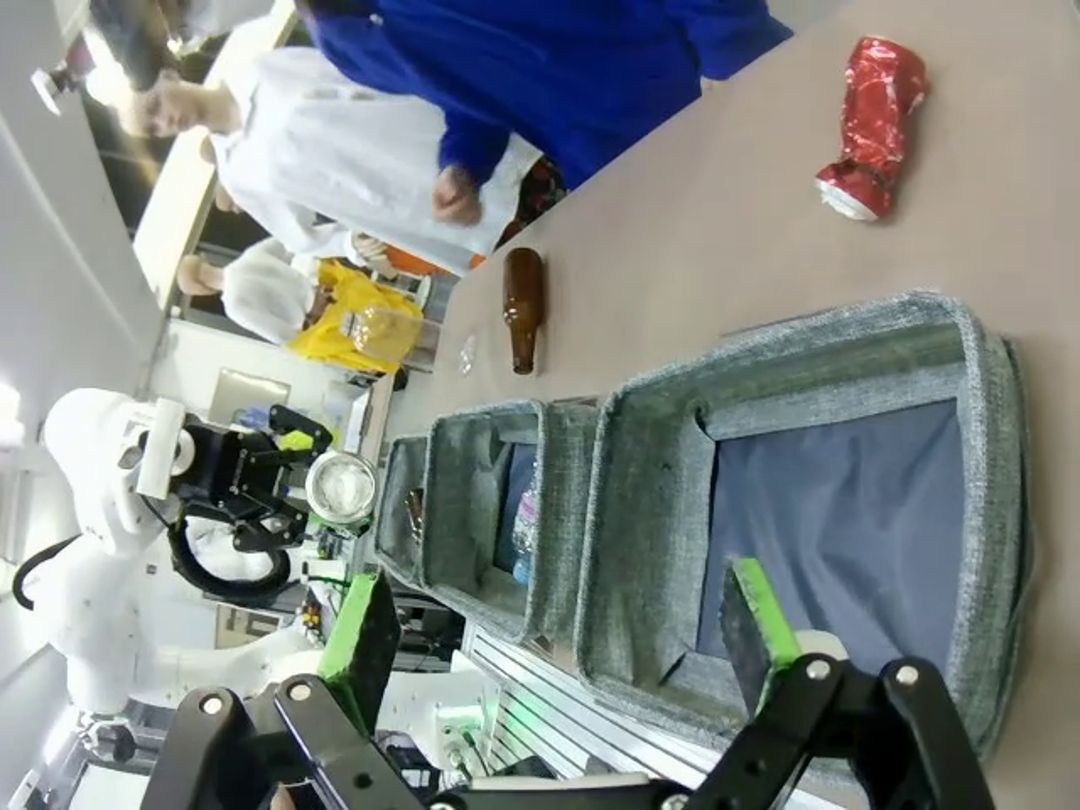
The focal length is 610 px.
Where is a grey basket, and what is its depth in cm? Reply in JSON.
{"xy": [469, 446], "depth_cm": 78.8}
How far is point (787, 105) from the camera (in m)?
0.446
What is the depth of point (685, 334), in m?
0.521
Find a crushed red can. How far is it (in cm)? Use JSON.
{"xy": [886, 75], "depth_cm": 30.4}
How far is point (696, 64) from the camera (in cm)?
64.0
